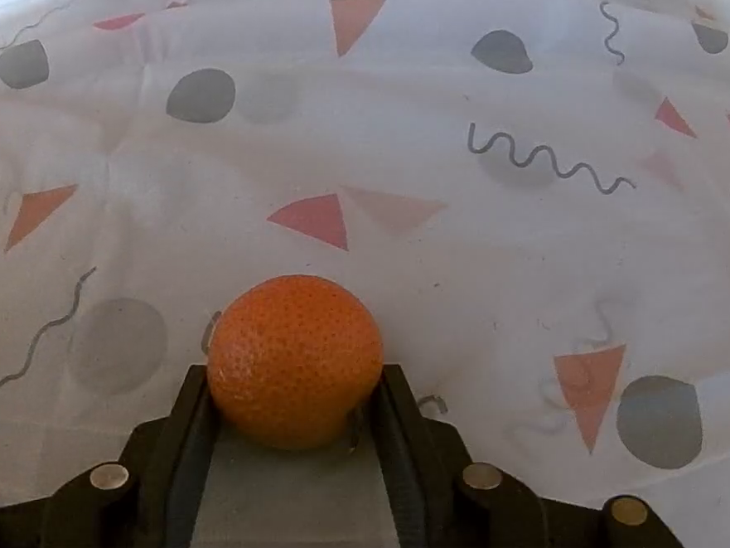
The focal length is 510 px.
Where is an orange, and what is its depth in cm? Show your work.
Position in the image: (297, 347)
Endpoints: (242, 431), (341, 288)
Apparent size = √((341 - 242)² + (431 - 288)²) = 174 px
Real size ≈ 3.7 cm
Distance from the camera = focal length · real size / apparent size = 510 · 3.7 / 174 = 10.8 cm
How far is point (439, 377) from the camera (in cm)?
12.3
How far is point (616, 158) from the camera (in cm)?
17.0
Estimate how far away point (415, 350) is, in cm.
12.8
